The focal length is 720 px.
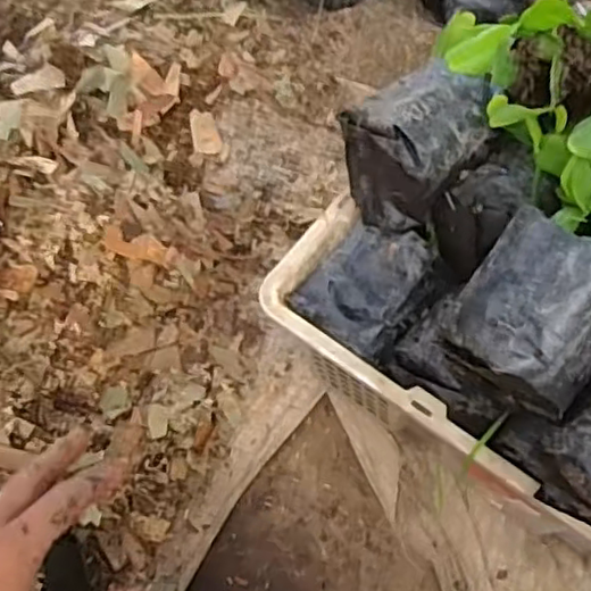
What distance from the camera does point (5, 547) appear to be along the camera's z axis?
33.5cm

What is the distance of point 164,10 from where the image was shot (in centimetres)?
87.2

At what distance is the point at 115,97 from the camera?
0.80 m

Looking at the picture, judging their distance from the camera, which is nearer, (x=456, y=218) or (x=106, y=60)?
(x=456, y=218)

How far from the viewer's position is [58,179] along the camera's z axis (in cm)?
71.7

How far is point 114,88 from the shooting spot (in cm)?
80.3

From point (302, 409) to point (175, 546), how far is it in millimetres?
170

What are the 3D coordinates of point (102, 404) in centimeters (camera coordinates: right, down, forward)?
(-17.9, 10.3, 68.9)

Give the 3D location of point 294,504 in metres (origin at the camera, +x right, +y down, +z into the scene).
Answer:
(0.000, 0.196, 0.662)

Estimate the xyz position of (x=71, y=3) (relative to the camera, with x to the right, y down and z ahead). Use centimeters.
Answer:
(-25.4, -33.1, 89.7)

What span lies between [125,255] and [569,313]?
0.43 metres

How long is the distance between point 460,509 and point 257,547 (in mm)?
190

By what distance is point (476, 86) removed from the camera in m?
0.54

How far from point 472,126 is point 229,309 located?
31.6 cm

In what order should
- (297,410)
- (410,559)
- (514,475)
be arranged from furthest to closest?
(297,410) > (410,559) > (514,475)

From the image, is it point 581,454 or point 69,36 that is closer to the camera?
point 581,454

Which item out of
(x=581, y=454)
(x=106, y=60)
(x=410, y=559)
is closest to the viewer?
(x=581, y=454)

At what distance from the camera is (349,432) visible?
2.205 ft

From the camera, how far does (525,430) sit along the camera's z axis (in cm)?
49.6

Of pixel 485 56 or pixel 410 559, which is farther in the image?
pixel 410 559

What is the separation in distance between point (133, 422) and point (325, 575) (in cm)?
22.7

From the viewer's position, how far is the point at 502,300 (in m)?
0.43

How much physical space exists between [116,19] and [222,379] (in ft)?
1.39
